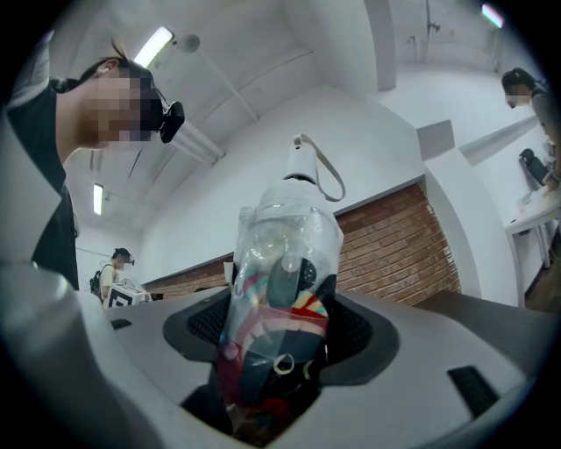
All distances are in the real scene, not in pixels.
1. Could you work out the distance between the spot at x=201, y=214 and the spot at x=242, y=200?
About 2.3 ft.
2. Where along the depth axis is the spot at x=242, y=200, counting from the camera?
About 4.0 ft.
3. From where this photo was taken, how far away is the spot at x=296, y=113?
About 4.2 ft.
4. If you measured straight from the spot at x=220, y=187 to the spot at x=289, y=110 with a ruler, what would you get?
About 4.2 ft.
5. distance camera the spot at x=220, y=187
About 4.8 ft.
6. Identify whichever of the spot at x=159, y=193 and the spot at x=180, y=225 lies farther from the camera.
The spot at x=159, y=193.
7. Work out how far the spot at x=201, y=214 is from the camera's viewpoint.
About 4.9 ft.
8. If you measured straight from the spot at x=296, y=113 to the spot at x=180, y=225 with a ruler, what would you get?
About 7.2 ft.
